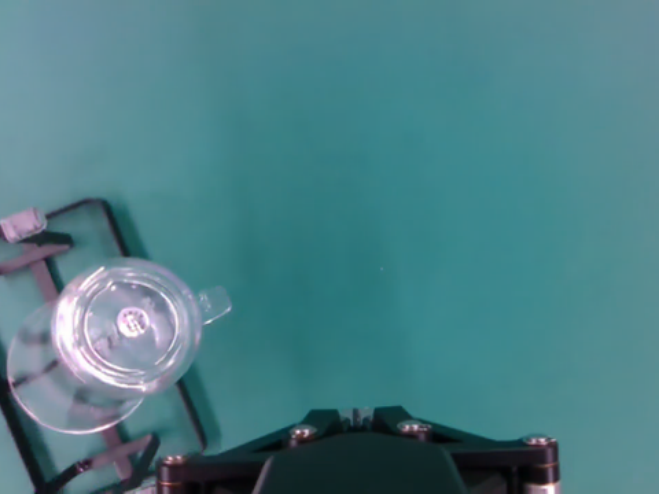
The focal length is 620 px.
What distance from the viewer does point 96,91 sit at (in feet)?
1.49

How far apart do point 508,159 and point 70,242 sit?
31.5 centimetres

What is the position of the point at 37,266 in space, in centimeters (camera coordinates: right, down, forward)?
(-20.9, 1.4, 46.0)

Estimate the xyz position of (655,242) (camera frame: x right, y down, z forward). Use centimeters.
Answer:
(23.8, -0.4, 44.2)

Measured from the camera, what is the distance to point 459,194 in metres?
0.45

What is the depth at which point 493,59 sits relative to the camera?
17.32 inches

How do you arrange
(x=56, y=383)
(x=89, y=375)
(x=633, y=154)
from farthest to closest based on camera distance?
1. (x=633, y=154)
2. (x=56, y=383)
3. (x=89, y=375)

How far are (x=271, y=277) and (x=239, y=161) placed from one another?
0.287ft

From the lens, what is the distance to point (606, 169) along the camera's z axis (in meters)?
0.44

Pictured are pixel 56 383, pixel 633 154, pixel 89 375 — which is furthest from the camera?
pixel 633 154

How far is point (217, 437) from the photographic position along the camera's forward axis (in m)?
0.47

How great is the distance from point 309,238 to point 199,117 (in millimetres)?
117

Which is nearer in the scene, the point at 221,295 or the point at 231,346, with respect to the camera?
the point at 221,295

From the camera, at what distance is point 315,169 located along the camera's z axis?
45.1 centimetres

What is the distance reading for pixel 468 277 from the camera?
0.45 metres

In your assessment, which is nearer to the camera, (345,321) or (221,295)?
(221,295)

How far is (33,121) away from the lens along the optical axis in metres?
0.46

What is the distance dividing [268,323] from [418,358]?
114 mm

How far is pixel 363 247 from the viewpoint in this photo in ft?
1.48

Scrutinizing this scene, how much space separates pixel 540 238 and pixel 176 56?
29.2 cm

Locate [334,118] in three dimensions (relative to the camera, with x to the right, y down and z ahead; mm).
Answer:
(4, -92, 448)

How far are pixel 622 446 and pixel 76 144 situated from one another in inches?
18.01

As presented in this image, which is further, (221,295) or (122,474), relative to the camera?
(122,474)
